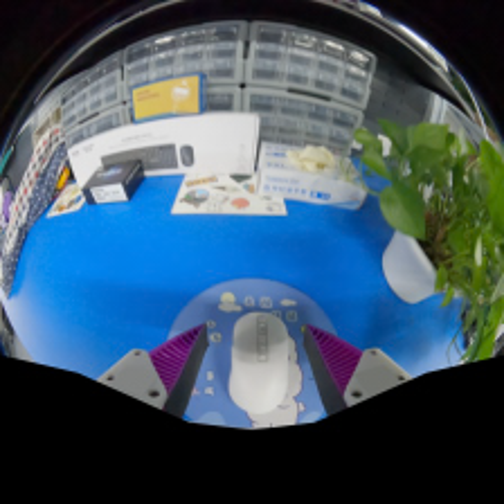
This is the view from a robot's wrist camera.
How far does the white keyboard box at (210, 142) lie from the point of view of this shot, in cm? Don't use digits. Thirty-five centimetres.
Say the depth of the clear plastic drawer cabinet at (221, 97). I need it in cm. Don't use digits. Thirty-one centimetres.
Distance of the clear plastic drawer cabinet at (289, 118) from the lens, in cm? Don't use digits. Thirty-six centimetres.
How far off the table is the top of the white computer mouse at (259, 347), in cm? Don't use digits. Four centimetres.
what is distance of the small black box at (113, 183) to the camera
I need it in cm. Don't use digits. Thirty-one centimetres.
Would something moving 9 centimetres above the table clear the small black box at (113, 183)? Yep.
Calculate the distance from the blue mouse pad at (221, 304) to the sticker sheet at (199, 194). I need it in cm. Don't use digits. Twenty-three centimetres.
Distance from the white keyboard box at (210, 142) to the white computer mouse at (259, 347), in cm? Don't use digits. Thirty-seven centimetres.
